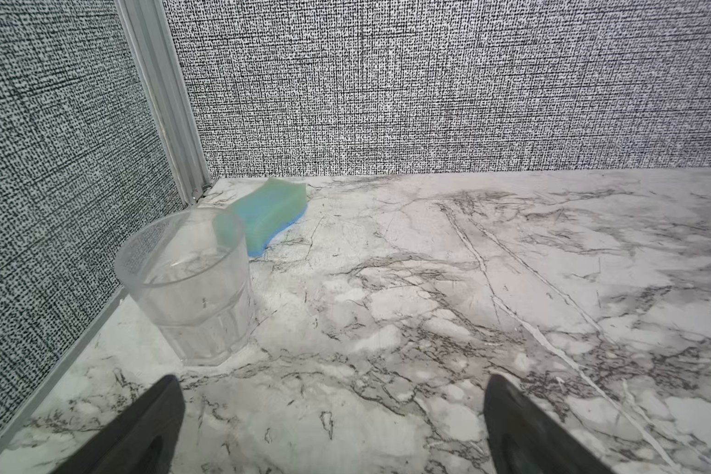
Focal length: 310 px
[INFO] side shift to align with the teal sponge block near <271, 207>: left by 2.5 in
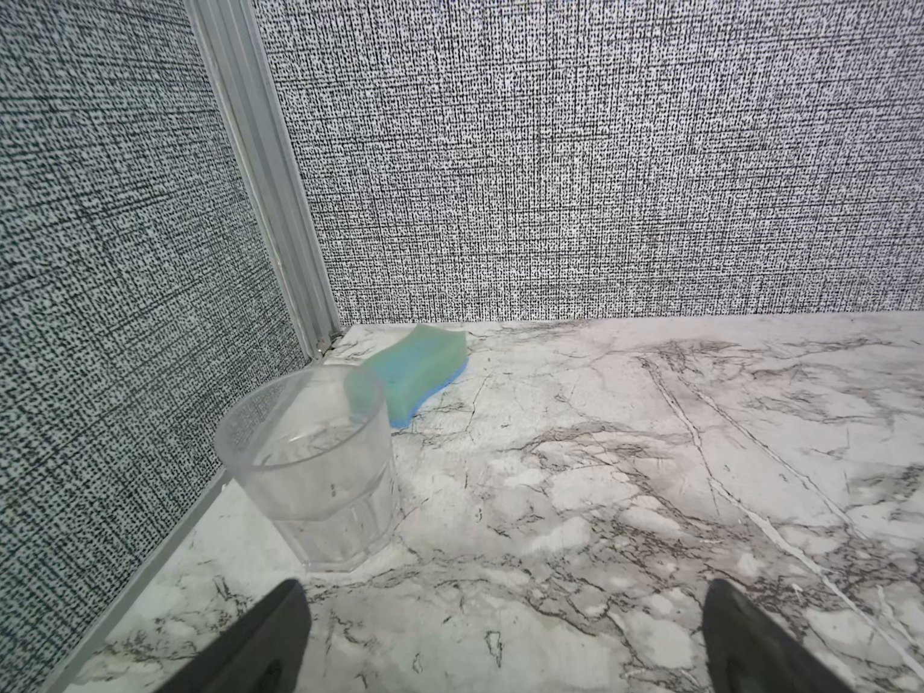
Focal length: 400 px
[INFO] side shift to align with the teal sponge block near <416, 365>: left by 2.7 in
